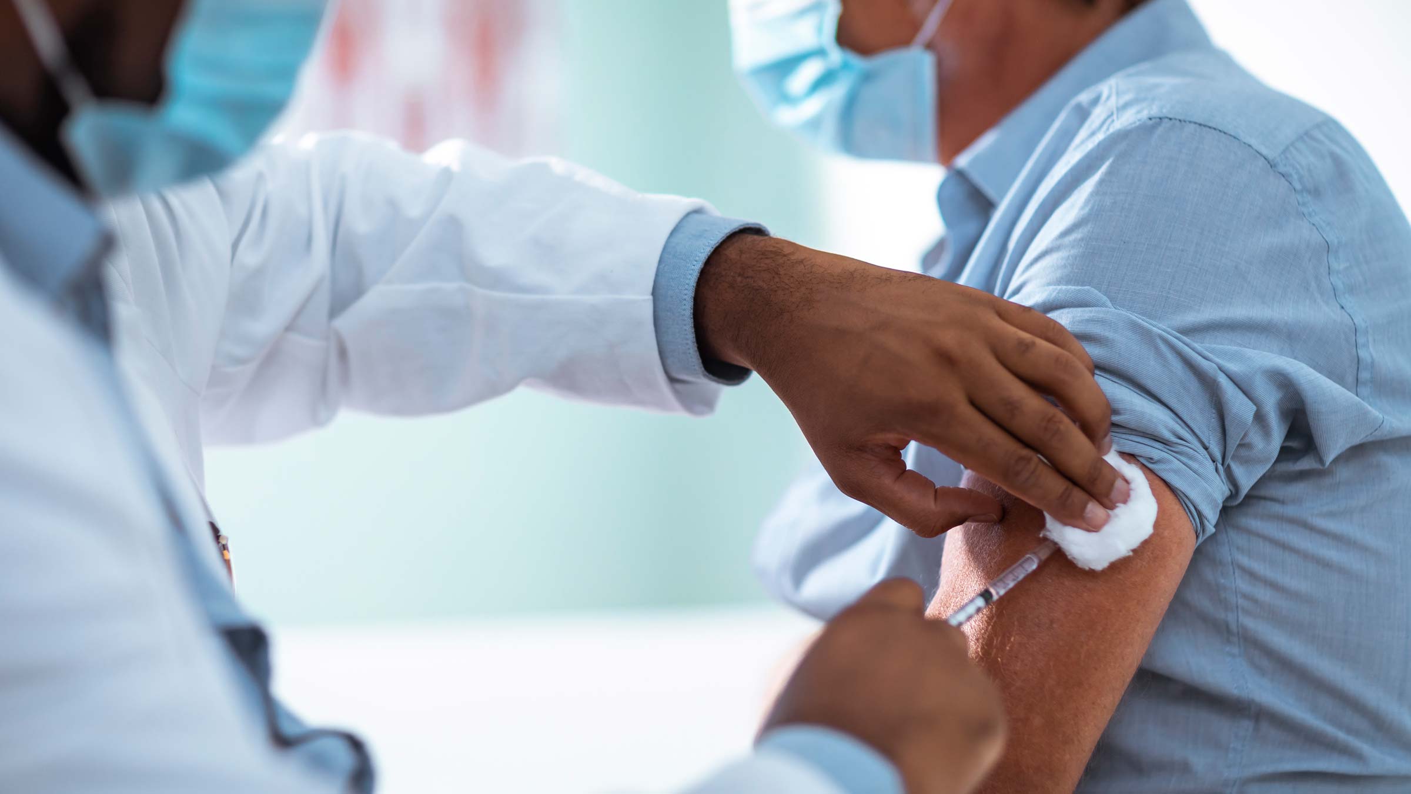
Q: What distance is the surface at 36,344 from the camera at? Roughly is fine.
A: Somewhere near 48 centimeters.
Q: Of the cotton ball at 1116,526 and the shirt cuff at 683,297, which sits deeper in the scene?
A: The shirt cuff is further away.
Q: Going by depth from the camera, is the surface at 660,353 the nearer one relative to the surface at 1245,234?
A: no
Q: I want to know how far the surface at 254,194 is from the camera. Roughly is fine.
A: That's 86 centimeters.
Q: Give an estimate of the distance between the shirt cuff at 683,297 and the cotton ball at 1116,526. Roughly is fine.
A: They're about 26 centimeters apart.
